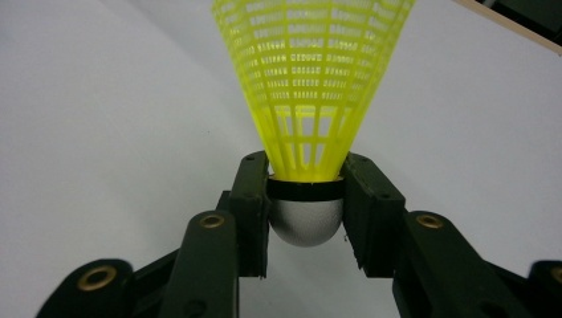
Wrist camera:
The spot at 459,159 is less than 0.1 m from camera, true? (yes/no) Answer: No.
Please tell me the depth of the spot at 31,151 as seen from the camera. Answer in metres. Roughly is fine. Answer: 0.16 m.
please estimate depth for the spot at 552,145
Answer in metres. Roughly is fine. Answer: 0.22 m.
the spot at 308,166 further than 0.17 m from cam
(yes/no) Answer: No.
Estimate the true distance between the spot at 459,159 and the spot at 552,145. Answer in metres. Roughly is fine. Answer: 0.09 m.
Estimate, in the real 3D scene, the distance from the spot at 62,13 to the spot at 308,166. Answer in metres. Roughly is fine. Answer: 0.26 m.
